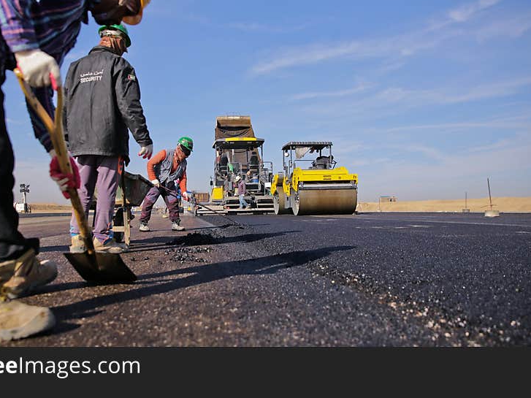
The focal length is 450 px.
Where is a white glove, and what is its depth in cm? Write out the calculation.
Pixel: (38, 68)
Endpoints: (15, 52), (61, 84)
Apparent size = √((61 − 15)² + (84 − 52)²) = 56 px
Real size ≈ 18.4 cm
Distance from the camera = focal length × real size / apparent size = 450 × 18.4 / 56 = 147.9 cm
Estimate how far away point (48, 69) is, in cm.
150.0
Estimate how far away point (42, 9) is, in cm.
168.1
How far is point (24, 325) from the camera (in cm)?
135.5
